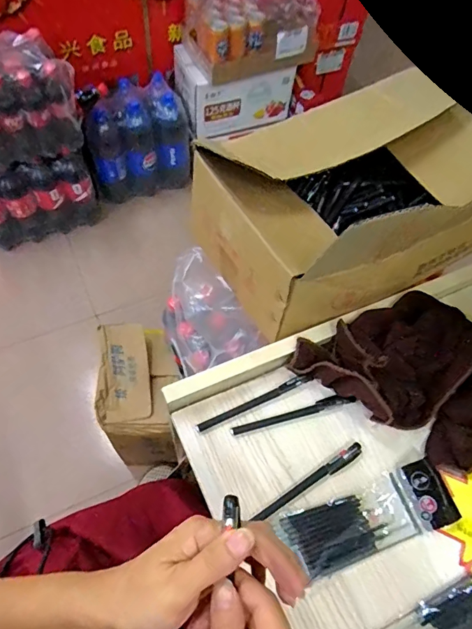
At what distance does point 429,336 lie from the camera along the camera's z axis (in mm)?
445

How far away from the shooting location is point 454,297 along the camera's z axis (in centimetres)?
54.5

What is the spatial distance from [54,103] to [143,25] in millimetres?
397

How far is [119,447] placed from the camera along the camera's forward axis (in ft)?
2.957

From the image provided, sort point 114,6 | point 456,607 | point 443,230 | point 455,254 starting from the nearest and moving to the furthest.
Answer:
point 456,607 < point 443,230 < point 455,254 < point 114,6

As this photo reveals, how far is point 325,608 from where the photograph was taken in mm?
373

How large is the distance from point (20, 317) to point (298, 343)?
3.414 feet

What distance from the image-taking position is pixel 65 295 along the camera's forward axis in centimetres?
121.9

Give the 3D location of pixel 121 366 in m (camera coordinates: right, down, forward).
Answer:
(-0.229, 0.105, 0.842)

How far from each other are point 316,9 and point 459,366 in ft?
3.697

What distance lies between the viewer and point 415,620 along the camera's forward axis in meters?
0.372

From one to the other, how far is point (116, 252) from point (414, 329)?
111.5cm

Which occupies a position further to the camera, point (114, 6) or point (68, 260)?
point (68, 260)

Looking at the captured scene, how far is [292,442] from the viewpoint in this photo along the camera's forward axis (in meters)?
0.447

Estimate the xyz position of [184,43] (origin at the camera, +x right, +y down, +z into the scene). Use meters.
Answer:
(-0.145, -0.760, 1.234)

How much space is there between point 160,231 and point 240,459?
41.92 inches

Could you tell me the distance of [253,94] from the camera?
1303mm

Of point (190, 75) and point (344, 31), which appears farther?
point (344, 31)

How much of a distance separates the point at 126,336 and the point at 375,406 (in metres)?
0.557

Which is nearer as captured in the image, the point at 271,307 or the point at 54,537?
the point at 271,307

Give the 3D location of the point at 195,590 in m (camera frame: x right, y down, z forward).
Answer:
(-0.024, 0.168, 0.251)

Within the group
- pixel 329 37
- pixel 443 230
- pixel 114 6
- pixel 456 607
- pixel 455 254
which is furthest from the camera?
pixel 329 37

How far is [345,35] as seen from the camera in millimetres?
1371
